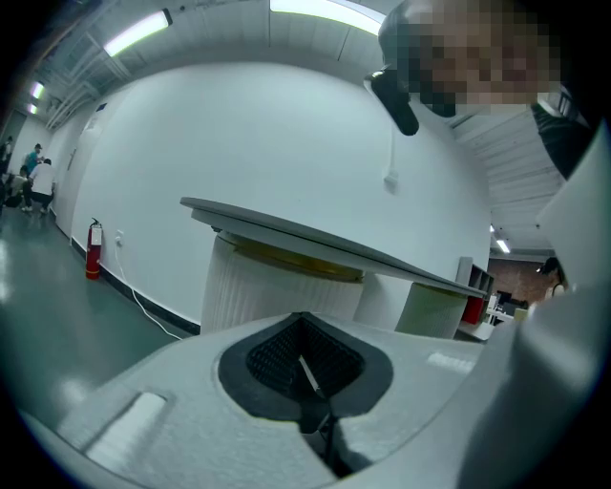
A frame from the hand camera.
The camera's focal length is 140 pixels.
(1) How far is the spot at (407, 228) from where the picture was taken? Say it as you would aloud.
Solution: thirty-five inches
(2) What's the as-the-crow-flies distance from the spot at (427, 265) to the spot at (204, 139)? Say it as you would aloud.
Solution: seventy-two inches
(3) What's the distance to the spot at (204, 139) from the camera position? Say it as you would aloud.
Solution: twenty-eight inches
